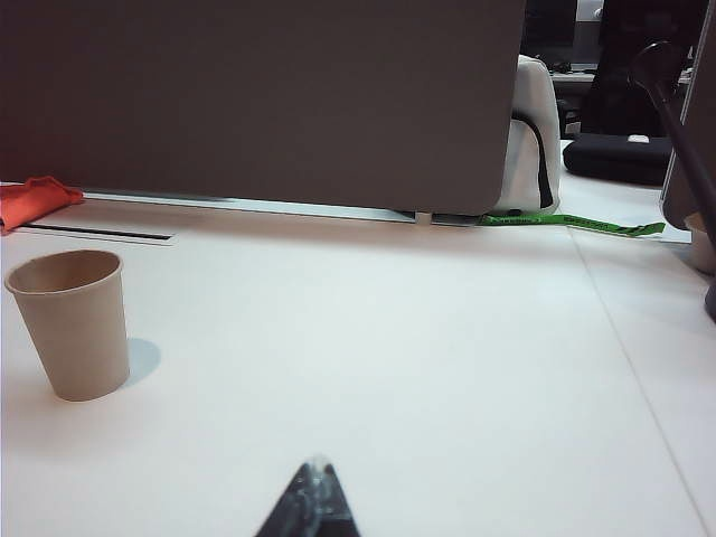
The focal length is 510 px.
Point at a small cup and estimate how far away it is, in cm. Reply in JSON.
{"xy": [87, 368], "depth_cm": 36.6}
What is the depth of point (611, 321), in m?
0.494
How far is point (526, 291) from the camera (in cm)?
54.8
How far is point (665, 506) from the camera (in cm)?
29.6
